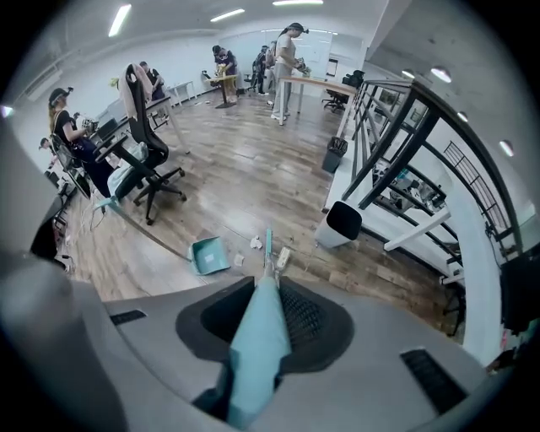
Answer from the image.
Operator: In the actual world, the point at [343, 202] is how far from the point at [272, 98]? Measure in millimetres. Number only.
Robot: 3781
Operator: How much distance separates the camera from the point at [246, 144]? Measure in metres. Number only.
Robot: 1.516
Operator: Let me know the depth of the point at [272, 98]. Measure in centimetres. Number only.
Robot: 282.0
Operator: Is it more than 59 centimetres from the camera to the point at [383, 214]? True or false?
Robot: true
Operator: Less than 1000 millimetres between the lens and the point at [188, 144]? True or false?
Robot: false
